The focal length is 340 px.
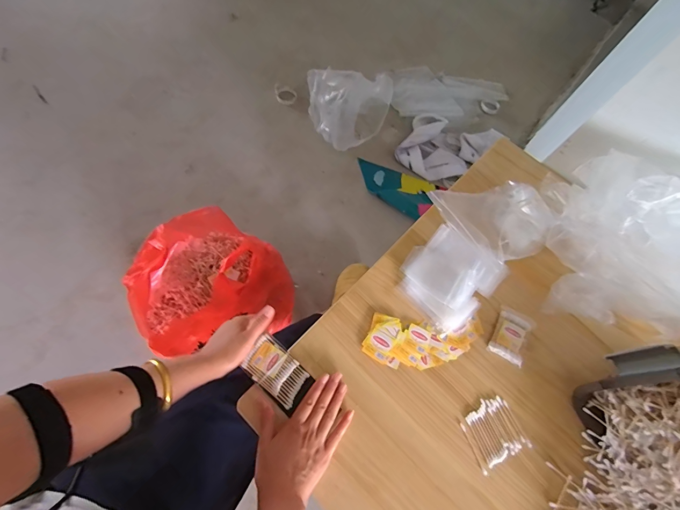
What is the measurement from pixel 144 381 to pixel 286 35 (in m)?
1.688

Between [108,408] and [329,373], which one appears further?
[329,373]

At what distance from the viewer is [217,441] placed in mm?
499

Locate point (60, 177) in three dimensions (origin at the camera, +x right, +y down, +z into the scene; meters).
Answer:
(-1.020, -0.283, 1.237)

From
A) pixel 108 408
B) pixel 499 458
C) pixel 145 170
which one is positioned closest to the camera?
pixel 108 408

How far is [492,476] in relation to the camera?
19.62 inches

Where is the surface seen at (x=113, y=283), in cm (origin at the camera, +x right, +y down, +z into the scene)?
(-69.9, 8.7, 104.4)

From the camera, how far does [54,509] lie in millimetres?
358

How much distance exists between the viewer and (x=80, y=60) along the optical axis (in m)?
1.398

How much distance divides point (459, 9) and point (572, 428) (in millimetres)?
2609

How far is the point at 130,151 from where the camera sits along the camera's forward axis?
127.9 cm

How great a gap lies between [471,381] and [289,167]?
0.948 metres

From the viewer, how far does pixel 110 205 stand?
1227 mm

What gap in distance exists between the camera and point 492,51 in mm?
2049

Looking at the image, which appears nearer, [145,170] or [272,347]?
[272,347]

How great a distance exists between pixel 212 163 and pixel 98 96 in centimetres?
58.7

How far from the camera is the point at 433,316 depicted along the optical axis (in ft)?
1.901

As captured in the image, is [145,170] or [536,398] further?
[145,170]

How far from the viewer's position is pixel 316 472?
44.8 centimetres

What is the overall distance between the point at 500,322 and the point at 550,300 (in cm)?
10.4

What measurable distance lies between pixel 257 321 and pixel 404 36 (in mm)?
1955

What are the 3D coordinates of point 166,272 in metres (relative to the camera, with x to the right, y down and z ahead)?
(-0.465, 0.047, 0.907)

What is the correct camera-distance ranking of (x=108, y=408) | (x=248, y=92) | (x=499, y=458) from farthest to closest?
(x=248, y=92) → (x=499, y=458) → (x=108, y=408)
